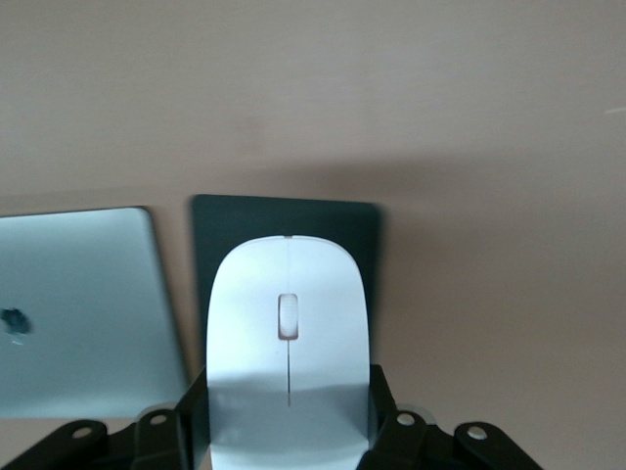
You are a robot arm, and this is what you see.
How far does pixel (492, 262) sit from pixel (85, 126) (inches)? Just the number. 13.5
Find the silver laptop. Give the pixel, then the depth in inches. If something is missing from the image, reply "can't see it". (84, 313), 13.6 inches
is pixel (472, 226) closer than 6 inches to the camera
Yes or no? no
